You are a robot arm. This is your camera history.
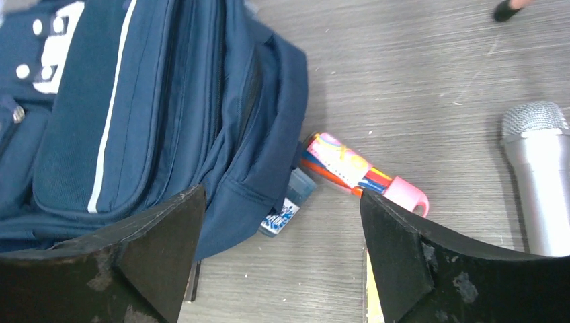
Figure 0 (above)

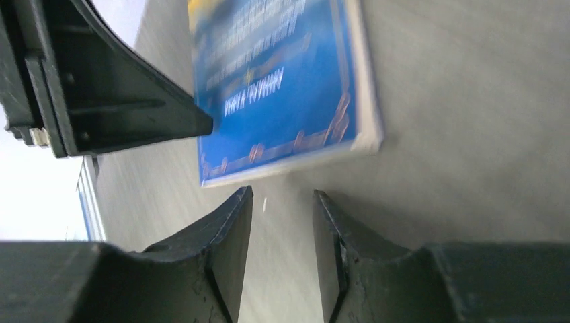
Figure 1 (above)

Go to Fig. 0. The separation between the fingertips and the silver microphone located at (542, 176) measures 9.5 in.
